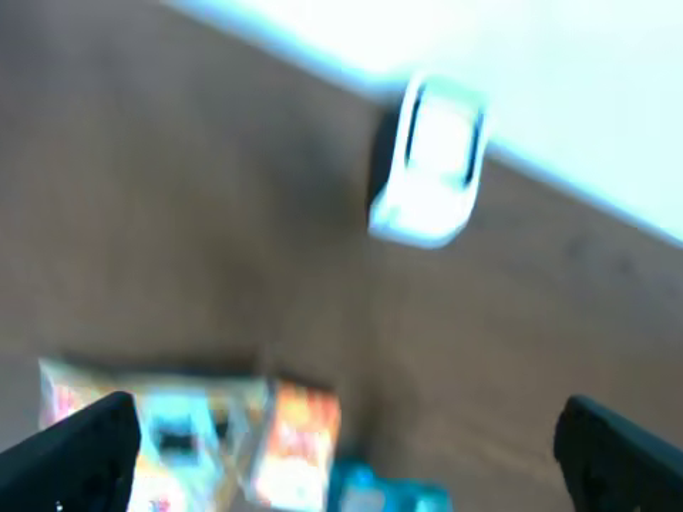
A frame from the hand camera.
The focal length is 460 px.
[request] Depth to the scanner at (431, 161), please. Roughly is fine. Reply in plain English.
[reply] It's 41 cm away.
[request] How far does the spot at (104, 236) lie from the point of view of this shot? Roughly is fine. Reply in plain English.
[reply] Around 35 cm.
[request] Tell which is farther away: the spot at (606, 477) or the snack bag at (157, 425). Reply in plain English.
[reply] My answer is the snack bag at (157, 425).
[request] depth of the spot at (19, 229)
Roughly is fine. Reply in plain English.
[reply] Looks like 33 cm.
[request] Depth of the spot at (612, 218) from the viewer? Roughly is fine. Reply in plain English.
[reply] Maybe 59 cm.
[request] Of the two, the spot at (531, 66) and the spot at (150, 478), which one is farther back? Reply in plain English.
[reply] The farther one is the spot at (531, 66).
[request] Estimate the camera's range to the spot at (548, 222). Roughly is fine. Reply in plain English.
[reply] The depth is 54 cm.
